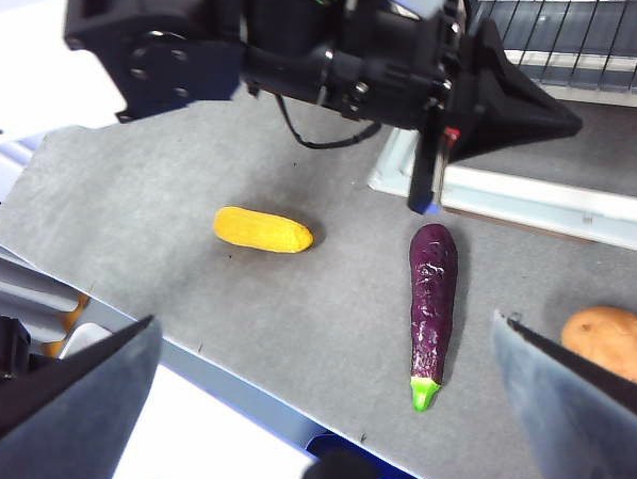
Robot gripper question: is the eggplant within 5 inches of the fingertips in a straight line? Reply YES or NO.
NO.
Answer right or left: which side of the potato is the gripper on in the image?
left
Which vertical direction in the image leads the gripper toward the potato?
down
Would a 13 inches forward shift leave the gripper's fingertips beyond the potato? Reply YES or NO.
YES.
